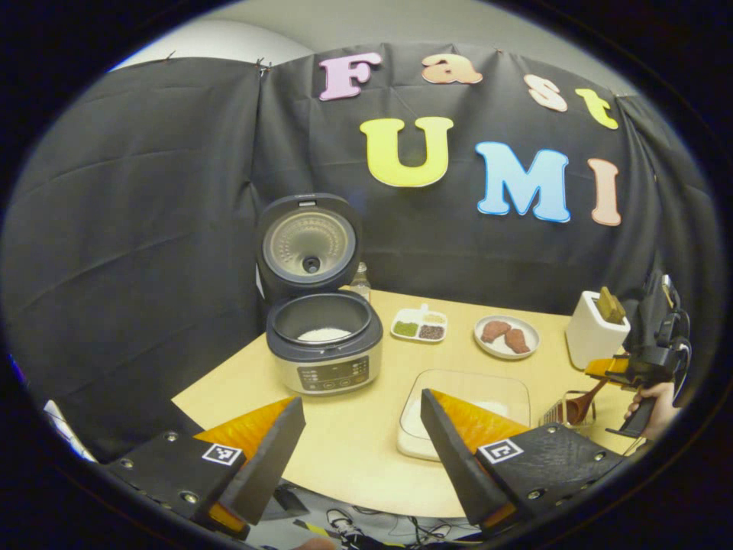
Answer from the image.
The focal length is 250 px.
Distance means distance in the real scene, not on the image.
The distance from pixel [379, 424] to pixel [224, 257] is 91.3 centimetres.
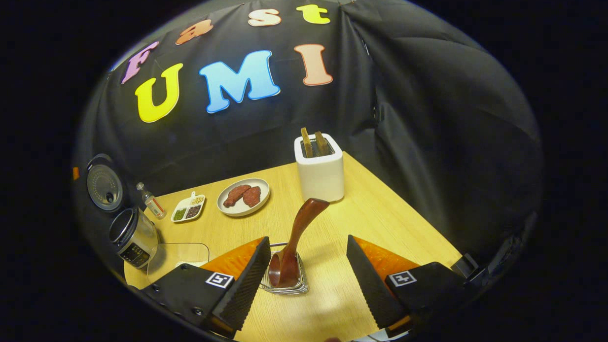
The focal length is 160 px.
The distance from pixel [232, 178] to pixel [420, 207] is 96.5 centimetres.
